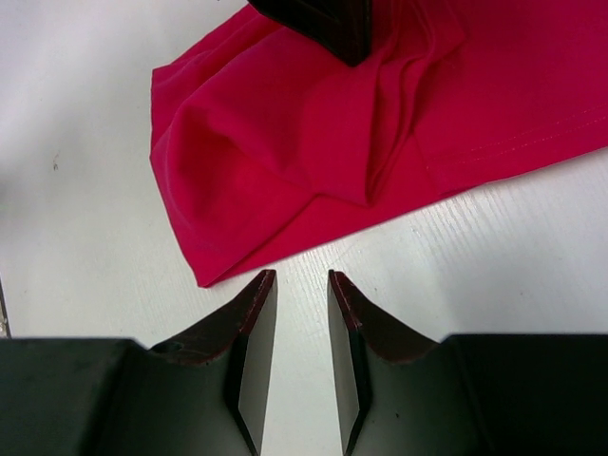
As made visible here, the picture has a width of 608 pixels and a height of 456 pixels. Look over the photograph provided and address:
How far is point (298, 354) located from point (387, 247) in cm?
10.0

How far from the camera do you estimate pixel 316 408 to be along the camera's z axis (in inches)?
10.24

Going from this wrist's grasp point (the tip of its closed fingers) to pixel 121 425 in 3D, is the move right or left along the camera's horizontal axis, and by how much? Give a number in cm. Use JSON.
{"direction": "left", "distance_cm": 1.7}

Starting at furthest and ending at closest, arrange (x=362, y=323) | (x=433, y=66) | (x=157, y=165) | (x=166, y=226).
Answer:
(x=166, y=226) → (x=157, y=165) → (x=433, y=66) → (x=362, y=323)

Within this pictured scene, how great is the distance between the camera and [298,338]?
0.882ft

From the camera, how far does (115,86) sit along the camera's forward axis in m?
0.37

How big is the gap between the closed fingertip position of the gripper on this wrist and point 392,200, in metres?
0.12

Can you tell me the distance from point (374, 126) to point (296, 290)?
0.410 feet

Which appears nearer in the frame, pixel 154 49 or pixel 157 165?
pixel 157 165

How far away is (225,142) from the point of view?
0.26 meters

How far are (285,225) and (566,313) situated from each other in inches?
6.93

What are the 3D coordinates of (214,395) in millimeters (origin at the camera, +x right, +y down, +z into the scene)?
(-12, 24, 53)

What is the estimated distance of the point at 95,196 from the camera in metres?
0.37

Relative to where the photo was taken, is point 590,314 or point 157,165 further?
point 157,165

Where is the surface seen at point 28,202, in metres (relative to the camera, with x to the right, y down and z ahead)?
(-0.308, -0.027, 0.420)

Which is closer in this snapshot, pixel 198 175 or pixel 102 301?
pixel 198 175

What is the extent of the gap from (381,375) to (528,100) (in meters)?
0.22

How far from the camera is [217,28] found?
0.30 m

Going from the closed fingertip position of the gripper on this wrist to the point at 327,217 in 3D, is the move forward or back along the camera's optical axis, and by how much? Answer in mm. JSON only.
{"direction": "forward", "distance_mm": 109}

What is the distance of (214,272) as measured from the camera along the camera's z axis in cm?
28.3

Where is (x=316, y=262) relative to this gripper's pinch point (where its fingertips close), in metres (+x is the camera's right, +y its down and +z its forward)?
(0.011, 0.005, 0.117)

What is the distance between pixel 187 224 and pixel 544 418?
25.4cm

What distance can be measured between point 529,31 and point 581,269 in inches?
5.30

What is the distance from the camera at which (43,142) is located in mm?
415

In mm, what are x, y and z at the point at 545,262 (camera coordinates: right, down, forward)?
(137, 20, 207)

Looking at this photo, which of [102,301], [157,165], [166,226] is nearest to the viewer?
[157,165]

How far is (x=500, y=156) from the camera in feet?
0.69
